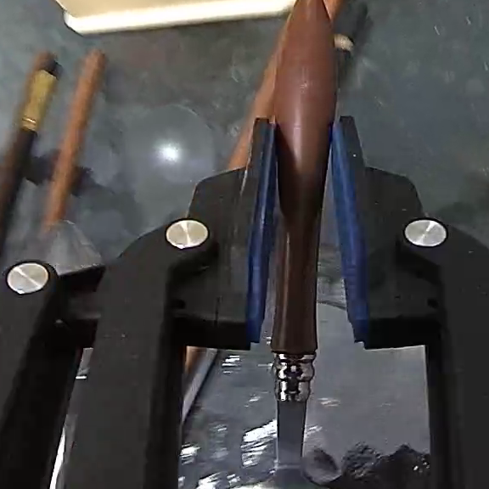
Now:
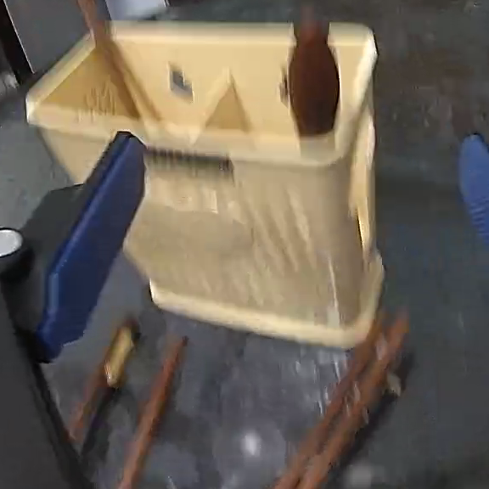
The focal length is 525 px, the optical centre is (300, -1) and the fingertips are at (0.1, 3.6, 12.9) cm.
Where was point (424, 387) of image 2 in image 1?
[382, 38]
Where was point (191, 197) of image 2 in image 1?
out of view
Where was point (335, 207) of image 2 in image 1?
out of view
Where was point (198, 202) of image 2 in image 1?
out of view
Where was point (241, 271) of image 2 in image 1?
out of view
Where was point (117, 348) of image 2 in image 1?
[34, 89]
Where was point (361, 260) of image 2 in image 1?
out of view
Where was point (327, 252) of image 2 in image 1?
out of view
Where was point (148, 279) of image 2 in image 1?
[59, 3]
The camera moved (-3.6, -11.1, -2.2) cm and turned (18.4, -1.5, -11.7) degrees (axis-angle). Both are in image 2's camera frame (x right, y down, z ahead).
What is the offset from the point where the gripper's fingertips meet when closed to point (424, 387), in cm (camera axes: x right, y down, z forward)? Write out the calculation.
In image 1: (382, 38)
Lens distortion: too large to triangulate
Depth by eye ≈ 20.4 cm
Right of the camera ≈ 6.2 cm
Down from the camera ≈ 19.5 cm
From the fingertips = (right, down, depth) − fingertips = (6.2, 19.5, 20.4) − (0.1, 3.6, 12.9) = (6.1, 15.9, 7.5) cm
Between the fingers? no
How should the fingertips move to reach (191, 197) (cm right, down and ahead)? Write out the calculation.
In image 1: out of view, so can't triangulate
Depth by eye ≈ 19.5 cm
Right of the camera ≈ -4.3 cm
Down from the camera ≈ 7.9 cm
From the fingertips = (right, down, depth) − fingertips = (-4.3, 7.9, 19.5) − (0.1, 3.6, 12.9) = (-4.4, 4.3, 6.6) cm
Between the fingers? no
